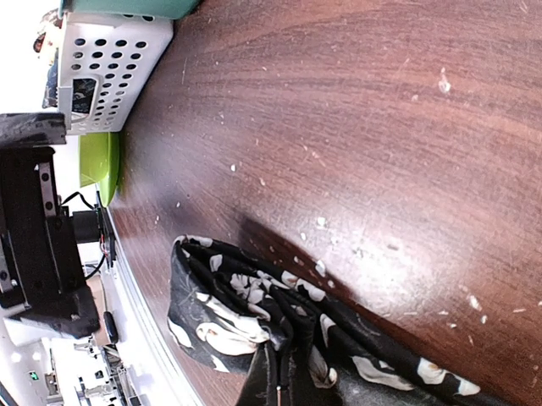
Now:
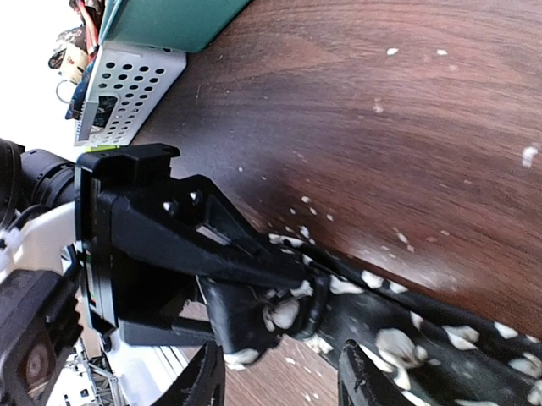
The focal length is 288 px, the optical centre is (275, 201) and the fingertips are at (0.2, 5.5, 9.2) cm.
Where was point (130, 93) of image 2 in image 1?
[111, 73]
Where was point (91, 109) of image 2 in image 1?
[66, 95]
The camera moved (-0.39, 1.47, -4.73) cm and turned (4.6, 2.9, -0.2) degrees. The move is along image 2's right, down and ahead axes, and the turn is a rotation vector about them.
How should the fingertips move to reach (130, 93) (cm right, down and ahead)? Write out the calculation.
Match in image 1: (111, 73)
Lens distortion: too large to triangulate
Depth ≈ 24.2 cm
Right of the camera ≈ -14.0 cm
Down from the camera ≈ -10.5 cm
Offset = (right, down, depth) − fingertips = (-14.0, -10.5, 24.2) − (0.2, 5.5, 9.2) = (-14.2, -16.0, 15.0) cm
If I closed now, would that point be between the fingertips? no
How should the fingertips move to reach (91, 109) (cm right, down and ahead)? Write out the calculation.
Match in image 1: (66, 95)
Lens distortion: too large to triangulate
Depth ≈ 22.5 cm
Right of the camera ≈ -17.5 cm
Down from the camera ≈ -8.7 cm
Offset = (right, down, depth) − fingertips = (-17.5, -8.7, 22.5) − (0.2, 5.5, 9.2) = (-17.7, -14.2, 13.3) cm
If I closed now, would that point be between the fingertips? no
